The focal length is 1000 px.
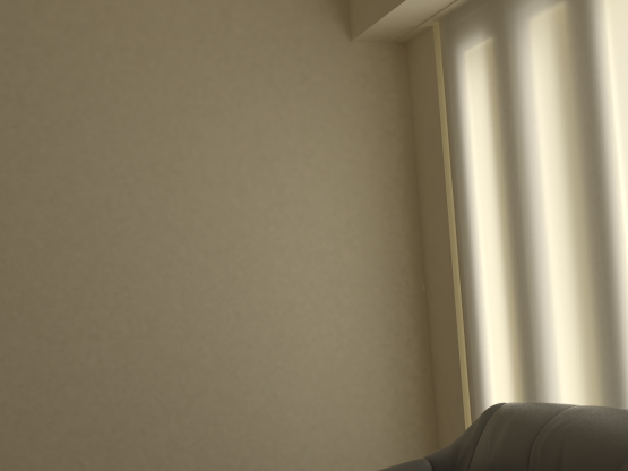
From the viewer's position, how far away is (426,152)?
5.01m

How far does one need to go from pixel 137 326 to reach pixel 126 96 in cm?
107

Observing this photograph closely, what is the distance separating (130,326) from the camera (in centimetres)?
467

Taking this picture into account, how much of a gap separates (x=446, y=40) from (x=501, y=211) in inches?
36.7

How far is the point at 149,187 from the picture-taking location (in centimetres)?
474

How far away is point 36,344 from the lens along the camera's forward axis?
4.54 metres

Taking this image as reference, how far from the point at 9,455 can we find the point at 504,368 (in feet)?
7.23

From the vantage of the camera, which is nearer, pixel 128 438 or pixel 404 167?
pixel 128 438

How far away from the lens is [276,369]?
486 cm

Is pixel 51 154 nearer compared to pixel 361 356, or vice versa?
pixel 51 154

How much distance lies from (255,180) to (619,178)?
1.99 m

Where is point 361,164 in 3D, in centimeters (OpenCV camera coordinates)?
(24, -36, 506)

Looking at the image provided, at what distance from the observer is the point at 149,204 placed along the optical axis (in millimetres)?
4733

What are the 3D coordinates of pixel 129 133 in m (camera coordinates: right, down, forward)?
(-0.86, -0.48, 4.73)

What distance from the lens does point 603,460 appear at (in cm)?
291

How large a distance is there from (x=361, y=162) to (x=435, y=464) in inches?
68.4

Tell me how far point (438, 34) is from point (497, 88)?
74cm

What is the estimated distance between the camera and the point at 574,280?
3732 millimetres

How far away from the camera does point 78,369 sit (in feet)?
15.1

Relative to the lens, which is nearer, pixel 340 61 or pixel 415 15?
pixel 415 15

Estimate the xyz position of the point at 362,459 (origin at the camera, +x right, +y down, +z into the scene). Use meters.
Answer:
(0.24, 1.10, 4.96)
